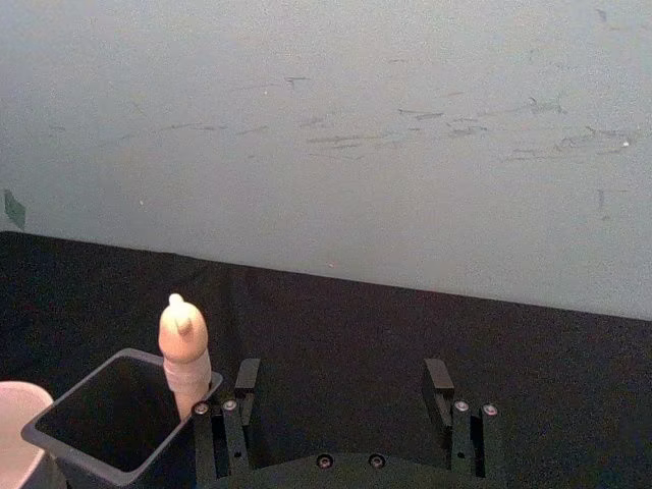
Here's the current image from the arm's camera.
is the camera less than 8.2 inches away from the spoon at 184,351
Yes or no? yes
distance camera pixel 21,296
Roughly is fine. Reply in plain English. From the lens, pixel 21,296 is about 20 inches away.
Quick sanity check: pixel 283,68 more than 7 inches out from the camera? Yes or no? yes
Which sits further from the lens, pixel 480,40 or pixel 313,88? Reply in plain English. As for pixel 313,88 and pixel 480,40, the farther away is pixel 313,88.
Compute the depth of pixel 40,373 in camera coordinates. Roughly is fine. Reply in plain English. Pixel 40,373 lies at roughly 15 inches from the camera.
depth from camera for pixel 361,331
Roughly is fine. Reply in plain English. Pixel 361,331 lies at roughly 15 inches from the camera.
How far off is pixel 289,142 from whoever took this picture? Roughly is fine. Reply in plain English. The camera is separated from pixel 289,142 by 17 inches.
